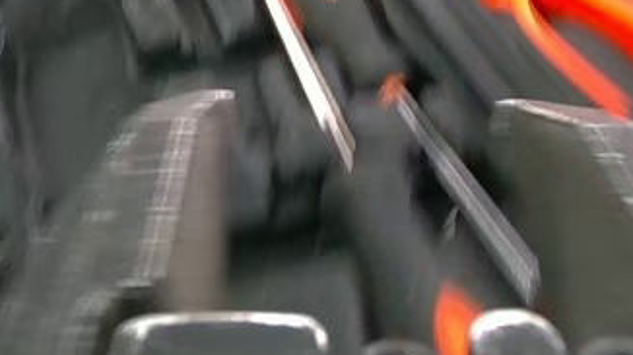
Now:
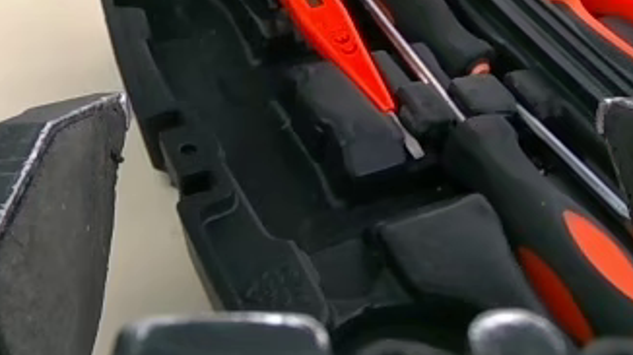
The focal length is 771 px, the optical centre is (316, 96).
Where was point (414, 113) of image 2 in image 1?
[291, 142]
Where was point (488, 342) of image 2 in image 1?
on the gripper
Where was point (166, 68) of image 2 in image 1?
[26, 81]
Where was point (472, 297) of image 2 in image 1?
out of view
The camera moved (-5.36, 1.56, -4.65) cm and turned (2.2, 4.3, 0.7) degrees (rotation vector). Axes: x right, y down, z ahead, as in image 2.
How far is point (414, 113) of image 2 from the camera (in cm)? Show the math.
In image 1: (291, 142)
Lens distortion: small
Without the rotation = (291, 142) rotated by (-2.2, -4.3, -0.7) degrees = (233, 173)
Parallax in x = 233 - 414 = -181 px
Pixels from centre = 233 - 316 = -83 px
Depth = (focal length × move right - pixels from centre × move ahead) / parallax = (771 × (-5.36) - (-83) × (-4.65)) / (-181) = (-4132.56 - 385.95) / (-181) = -4518.51 / (-181) = 25.0 cm
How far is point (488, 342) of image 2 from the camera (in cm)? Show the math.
In image 1: it moves with the camera, so can't triangulate
Depth by eye ≈ 5.0 cm
